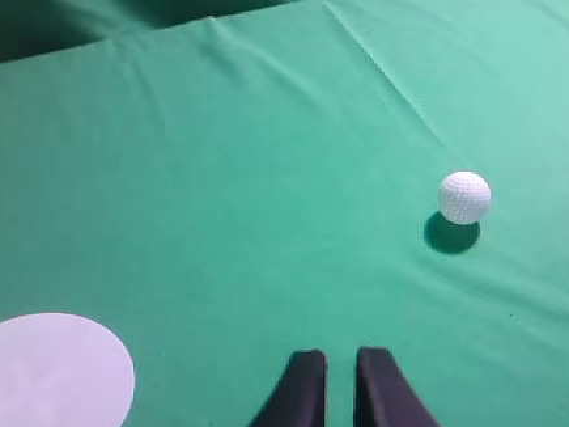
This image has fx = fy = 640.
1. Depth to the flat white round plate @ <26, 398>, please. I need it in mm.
approximately 399 mm
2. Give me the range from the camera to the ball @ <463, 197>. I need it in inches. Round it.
approximately 18 in
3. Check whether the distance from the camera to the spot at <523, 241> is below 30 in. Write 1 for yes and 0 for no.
1
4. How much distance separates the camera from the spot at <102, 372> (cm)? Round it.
approximately 41 cm
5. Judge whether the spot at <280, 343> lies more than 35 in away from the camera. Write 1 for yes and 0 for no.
0
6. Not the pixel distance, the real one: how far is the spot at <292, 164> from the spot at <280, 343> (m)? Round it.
approximately 0.18 m
